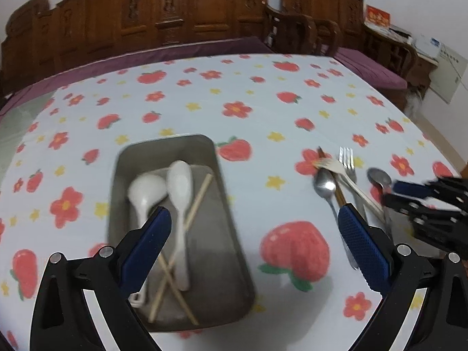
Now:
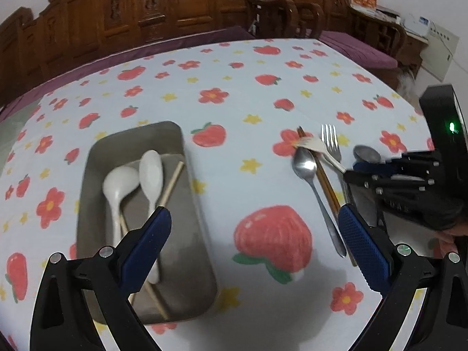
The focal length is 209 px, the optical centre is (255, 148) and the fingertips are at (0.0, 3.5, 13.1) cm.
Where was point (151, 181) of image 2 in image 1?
[179, 191]
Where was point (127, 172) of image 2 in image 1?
[154, 180]
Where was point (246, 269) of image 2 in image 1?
[271, 278]
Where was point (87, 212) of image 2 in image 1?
[114, 218]
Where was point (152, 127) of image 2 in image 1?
[184, 139]
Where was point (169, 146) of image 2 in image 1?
[198, 158]
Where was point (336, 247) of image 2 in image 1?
[350, 260]
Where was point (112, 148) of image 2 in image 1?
[139, 155]
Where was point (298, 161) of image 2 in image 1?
[319, 182]
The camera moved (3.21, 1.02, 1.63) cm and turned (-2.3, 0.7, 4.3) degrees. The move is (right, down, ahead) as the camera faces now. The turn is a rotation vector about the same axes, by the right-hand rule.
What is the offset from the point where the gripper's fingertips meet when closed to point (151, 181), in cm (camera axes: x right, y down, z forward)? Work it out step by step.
Match in image 1: (179, 191)
Lens distortion: too large to triangulate
Depth ≈ 21.7 cm
Right of the camera ≈ -12.0 cm
Down from the camera ≈ 3.7 cm
Offset = (right, down, depth) - fingertips = (-12.0, 3.7, 21.7) - (0.0, 3.5, 13.1) = (-12.0, 0.2, 8.6) cm
Between the fingers? no
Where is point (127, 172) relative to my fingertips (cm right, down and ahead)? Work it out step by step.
Match in image 1: (154, 180)
Lens distortion: too large to triangulate
Depth ≈ 21.4 cm
Right of the camera ≈ -15.2 cm
Down from the camera ≈ 2.8 cm
Offset = (right, down, depth) - fingertips = (-15.2, 2.8, 21.4) - (0.0, 3.5, 13.1) = (-15.2, -0.7, 8.3) cm
Between the fingers? no
